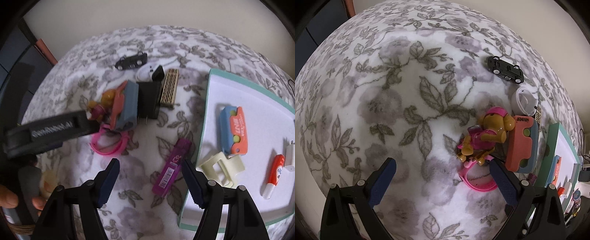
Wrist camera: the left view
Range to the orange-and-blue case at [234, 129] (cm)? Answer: About 11.4 cm.
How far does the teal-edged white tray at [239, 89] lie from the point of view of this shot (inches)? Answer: About 5.8 in from the camera.
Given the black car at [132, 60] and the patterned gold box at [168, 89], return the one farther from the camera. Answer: The black car sits farther back.
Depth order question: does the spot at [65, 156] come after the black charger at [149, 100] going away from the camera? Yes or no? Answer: Yes.
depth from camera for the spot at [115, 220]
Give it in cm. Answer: Looks like 12.3 cm.
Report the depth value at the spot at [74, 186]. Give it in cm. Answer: About 15.3 cm.
